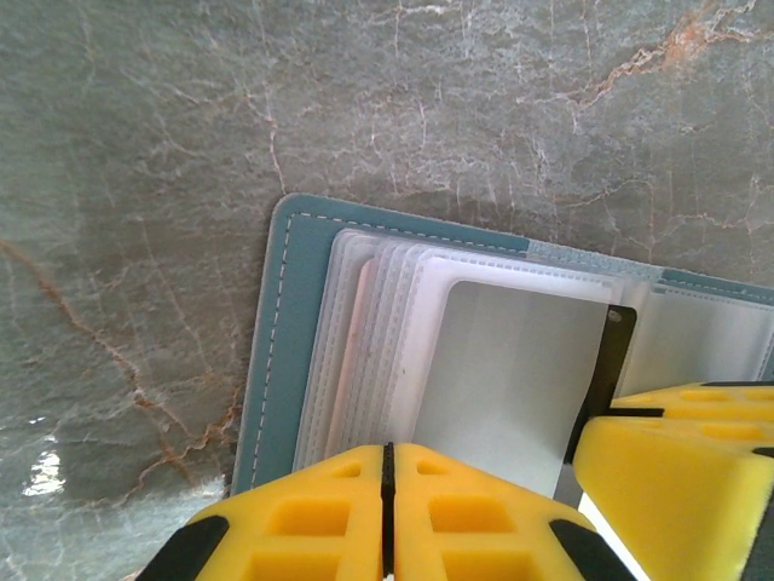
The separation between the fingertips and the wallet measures 29 millimeters.
